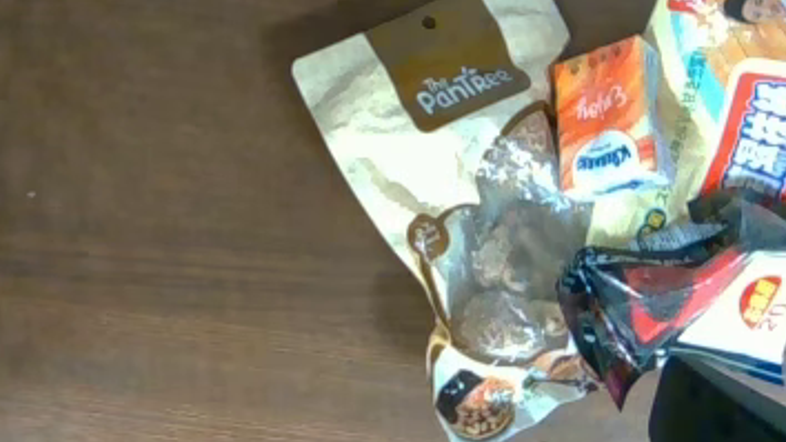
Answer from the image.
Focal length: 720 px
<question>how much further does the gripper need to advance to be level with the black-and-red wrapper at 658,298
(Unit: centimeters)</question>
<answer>20.6 cm.</answer>
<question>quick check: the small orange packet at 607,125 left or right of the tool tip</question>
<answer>Right.</answer>
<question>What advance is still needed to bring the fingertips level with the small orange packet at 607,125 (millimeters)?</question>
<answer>253 mm.</answer>
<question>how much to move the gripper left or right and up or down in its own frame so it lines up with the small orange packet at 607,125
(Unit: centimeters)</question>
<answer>Right by 15.0 cm, then down by 7.5 cm.</answer>
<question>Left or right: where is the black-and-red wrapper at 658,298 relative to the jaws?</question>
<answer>Right.</answer>
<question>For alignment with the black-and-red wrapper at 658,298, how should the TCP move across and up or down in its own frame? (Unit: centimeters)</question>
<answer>Right by 17.0 cm, then down by 14.4 cm.</answer>
